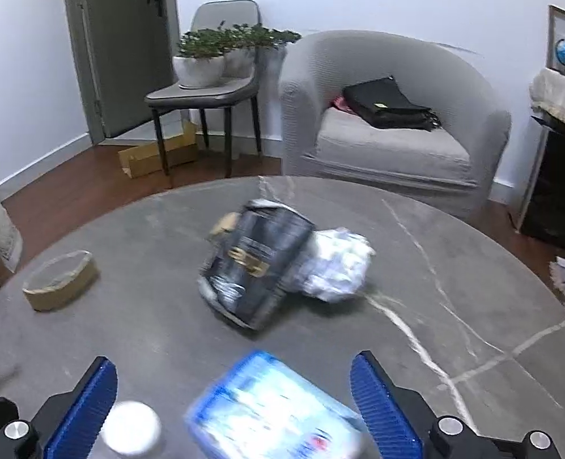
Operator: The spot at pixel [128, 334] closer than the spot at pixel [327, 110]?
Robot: Yes.
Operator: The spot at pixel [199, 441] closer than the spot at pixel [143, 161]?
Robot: Yes.
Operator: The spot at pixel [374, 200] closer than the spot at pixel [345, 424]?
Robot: No.
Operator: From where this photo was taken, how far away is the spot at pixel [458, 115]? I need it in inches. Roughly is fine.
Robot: 40
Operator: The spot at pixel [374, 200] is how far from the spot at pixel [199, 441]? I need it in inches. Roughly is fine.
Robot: 11
